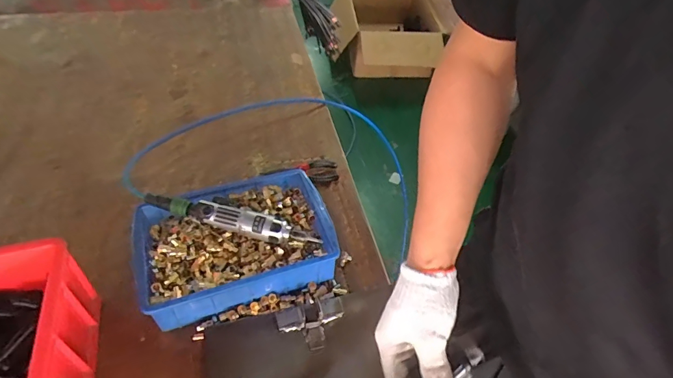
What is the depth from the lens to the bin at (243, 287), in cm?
66.7
